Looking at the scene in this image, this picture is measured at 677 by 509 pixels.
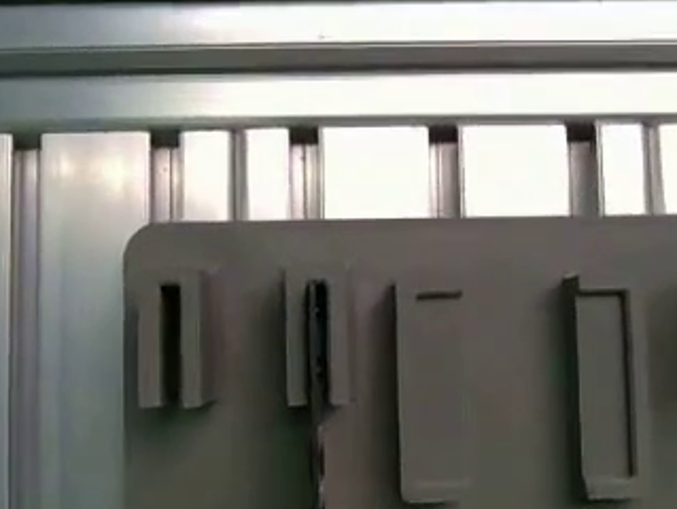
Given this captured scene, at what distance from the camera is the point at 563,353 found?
0.230 metres

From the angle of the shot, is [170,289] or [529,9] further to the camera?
[529,9]

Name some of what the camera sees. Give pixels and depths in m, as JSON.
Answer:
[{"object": "ram", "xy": [319, 480], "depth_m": 0.217}]

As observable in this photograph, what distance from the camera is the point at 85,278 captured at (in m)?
0.231

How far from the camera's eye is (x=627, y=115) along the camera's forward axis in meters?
0.246

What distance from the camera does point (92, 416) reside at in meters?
0.226

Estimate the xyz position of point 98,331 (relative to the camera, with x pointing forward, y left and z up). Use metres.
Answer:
(0.229, 0.066, -0.021)

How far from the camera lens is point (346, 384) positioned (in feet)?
0.670

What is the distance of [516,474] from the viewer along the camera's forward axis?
22.6 cm

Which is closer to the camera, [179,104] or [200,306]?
[200,306]

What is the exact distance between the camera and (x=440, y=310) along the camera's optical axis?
0.725 feet

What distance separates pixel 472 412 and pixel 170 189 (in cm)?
10.4

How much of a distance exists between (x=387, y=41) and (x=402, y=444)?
0.112 meters

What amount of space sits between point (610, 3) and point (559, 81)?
28 mm

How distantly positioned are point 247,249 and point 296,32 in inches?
2.51

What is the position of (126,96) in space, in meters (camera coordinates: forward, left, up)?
(0.238, 0.060, 0.045)

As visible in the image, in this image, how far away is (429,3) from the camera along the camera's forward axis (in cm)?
24.2
